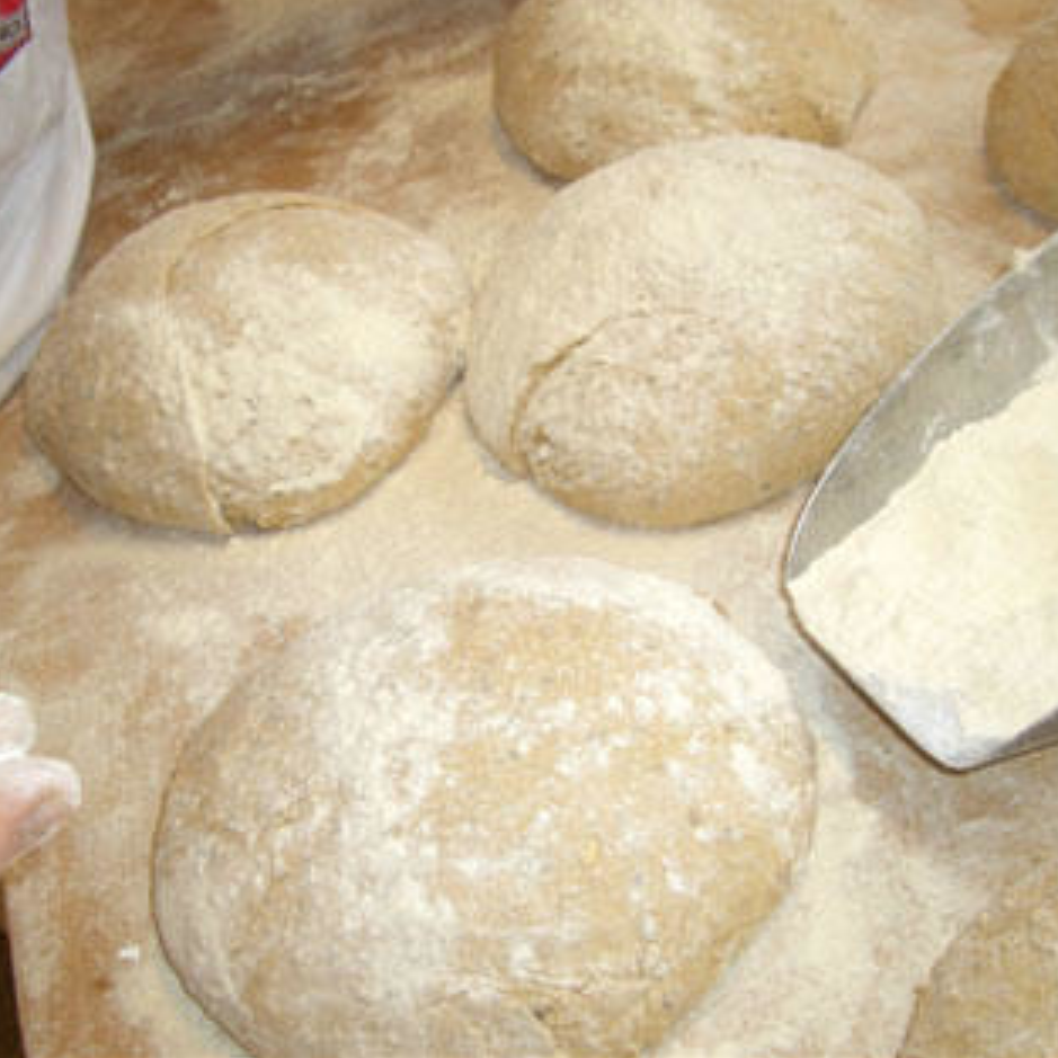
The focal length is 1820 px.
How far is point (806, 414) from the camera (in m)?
0.707
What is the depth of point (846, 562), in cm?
66.0
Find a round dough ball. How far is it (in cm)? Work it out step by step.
Pixel: (485, 823)
Opposite edges: (160, 917), (802, 728)
Size in the image = sqrt((802 - 160)**2 + (917 - 728)**2) = 669 px
Real size ~ 21.8 cm
Depth = focal length * real size / size in the image = 1820 * 21.8 / 669 = 59.3 cm
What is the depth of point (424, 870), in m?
0.578
